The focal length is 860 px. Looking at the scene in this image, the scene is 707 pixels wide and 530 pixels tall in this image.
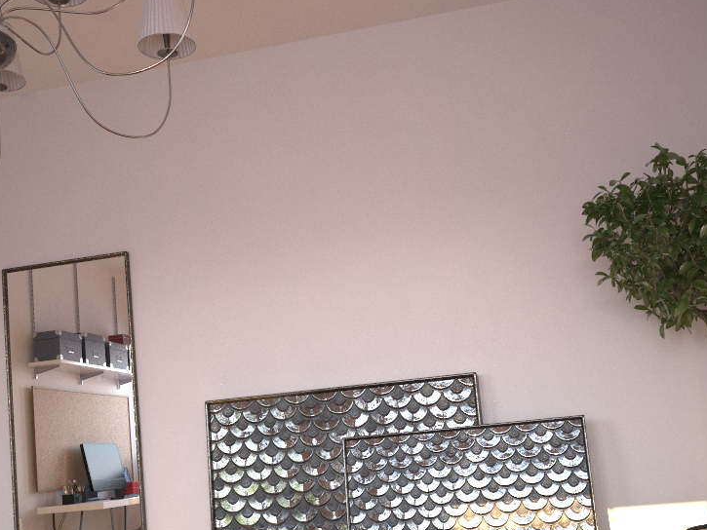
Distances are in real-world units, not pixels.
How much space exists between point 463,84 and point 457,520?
1.95 metres

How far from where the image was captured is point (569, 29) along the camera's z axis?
397 centimetres

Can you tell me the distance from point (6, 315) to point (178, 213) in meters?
1.02

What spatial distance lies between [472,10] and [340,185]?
100 cm

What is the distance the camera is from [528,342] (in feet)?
12.3

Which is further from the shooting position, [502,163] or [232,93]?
[232,93]

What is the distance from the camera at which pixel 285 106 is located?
4.21m

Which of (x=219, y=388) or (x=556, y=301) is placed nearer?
(x=556, y=301)

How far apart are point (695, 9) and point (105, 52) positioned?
8.74 feet

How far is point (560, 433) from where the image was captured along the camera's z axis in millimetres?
3491

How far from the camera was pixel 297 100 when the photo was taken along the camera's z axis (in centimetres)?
420

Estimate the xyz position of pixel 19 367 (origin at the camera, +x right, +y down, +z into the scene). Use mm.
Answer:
(-1652, 510, 4261)

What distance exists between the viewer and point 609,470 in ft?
11.7

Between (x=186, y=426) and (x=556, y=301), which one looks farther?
(x=186, y=426)

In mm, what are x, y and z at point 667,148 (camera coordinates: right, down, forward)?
(1351, -497, 3774)

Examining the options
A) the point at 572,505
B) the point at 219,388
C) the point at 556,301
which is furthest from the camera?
the point at 219,388

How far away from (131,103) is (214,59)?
0.47 metres

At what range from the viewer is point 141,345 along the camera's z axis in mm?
4152

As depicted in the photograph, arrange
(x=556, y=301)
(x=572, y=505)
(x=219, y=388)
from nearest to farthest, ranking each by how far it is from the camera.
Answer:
(x=572, y=505) < (x=556, y=301) < (x=219, y=388)

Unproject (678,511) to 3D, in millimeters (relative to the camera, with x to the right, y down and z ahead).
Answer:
(1349, 1019, 3489)

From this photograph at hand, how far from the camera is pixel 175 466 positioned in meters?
4.00

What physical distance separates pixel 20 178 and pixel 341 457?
7.20 ft

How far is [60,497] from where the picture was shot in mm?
4089
